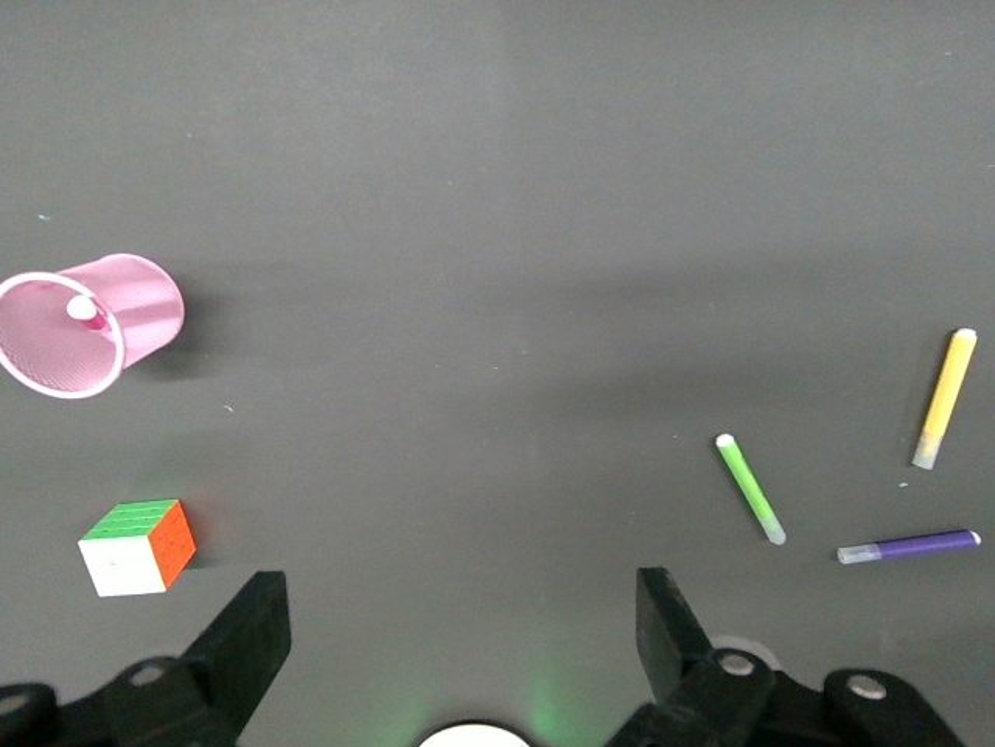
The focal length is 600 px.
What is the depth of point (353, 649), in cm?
63.8
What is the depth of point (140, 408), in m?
0.533
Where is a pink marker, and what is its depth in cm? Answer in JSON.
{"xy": [84, 312], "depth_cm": 39.5}
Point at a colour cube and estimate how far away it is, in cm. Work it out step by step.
Pixel: (139, 547)
Endpoints: (124, 504), (153, 593)
Apparent size = √((153 - 124)² + (593 - 504)²) = 94 px
Real size ≈ 8.8 cm
Distance from the camera = focal length · real size / apparent size = 600 · 8.8 / 94 = 56.2 cm
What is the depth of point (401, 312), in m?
0.504
